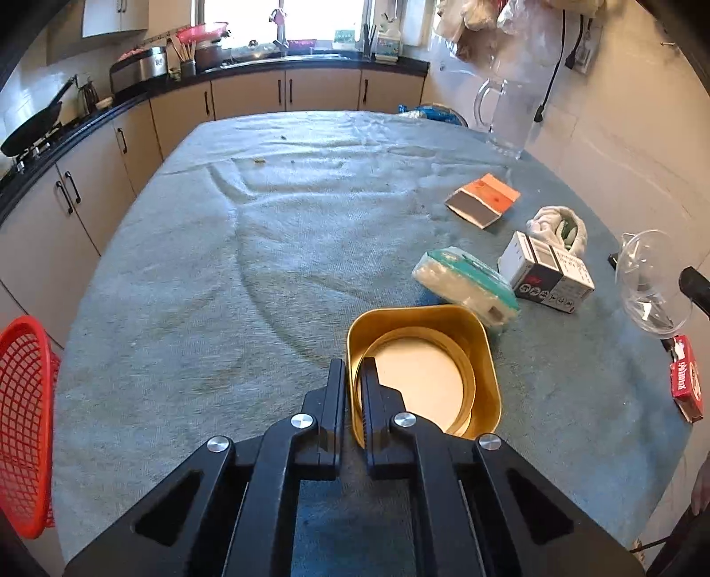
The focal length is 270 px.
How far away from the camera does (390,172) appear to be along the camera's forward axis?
0.279 meters

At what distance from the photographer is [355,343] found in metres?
0.123

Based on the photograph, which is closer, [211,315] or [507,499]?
[507,499]

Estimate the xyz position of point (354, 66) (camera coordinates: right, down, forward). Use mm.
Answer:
(7, -1122, 989)

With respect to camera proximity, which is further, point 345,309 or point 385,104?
point 385,104

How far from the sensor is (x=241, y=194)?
0.747 ft

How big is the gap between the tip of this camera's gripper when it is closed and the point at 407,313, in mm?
37

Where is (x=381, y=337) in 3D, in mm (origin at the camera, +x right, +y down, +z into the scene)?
(14, 19, 126)

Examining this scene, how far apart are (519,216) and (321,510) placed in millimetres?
327

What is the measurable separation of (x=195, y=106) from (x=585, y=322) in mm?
1596

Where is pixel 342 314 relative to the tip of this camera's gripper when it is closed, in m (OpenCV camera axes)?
(-0.006, -0.024, 0.027)

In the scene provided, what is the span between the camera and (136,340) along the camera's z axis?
4.98 inches

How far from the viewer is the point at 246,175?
252 millimetres

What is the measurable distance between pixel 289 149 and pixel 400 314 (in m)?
0.278

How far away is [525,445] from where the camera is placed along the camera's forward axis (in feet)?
0.365

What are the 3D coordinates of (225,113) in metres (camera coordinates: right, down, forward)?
(-0.641, -0.914, 1.037)

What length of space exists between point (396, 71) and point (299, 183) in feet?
4.340

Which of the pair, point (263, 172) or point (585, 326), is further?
point (263, 172)

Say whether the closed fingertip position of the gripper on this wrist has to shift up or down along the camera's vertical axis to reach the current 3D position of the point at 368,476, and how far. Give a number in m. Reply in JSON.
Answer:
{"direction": "down", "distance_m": 0.047}

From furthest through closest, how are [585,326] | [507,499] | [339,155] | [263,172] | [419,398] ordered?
[339,155] → [263,172] → [585,326] → [419,398] → [507,499]

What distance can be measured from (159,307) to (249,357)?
75 mm

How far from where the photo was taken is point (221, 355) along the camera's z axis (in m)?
0.132

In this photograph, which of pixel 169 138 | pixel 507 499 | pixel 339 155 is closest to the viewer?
pixel 507 499

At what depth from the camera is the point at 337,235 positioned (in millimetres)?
201

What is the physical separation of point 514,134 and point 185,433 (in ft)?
2.045

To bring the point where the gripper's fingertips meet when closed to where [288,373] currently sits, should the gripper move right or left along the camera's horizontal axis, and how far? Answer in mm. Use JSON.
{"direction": "left", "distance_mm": 32}

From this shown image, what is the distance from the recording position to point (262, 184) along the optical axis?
240mm
